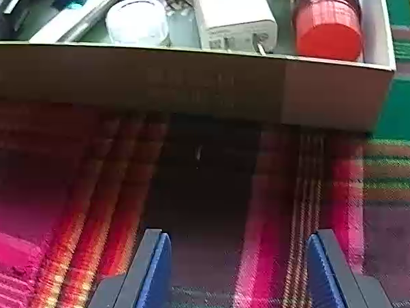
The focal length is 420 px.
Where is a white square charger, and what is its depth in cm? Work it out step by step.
Position in the image: (235, 11)
Endpoints: (196, 18), (270, 9)
Size in the image = √((270 - 196)² + (18 - 9)²) = 75 px
Actual size ≈ 3.2 cm
Depth = focal length × actual size / size in the image = 420 × 3.2 / 75 = 17.9 cm
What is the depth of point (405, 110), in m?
0.166
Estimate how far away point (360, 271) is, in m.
0.126
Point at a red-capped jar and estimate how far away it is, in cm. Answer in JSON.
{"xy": [328, 7], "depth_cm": 16.2}
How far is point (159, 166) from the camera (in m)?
0.154
